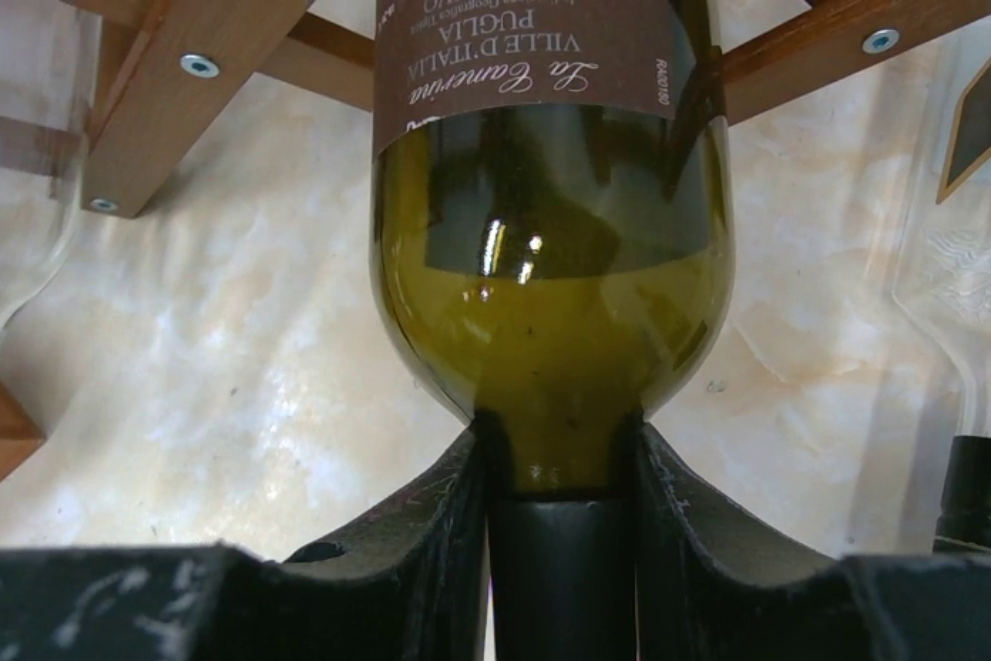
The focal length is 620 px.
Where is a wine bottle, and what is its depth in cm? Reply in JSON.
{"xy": [554, 248], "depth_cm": 10.3}
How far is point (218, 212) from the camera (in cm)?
22.0
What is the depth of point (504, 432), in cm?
11.6
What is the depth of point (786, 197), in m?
0.221
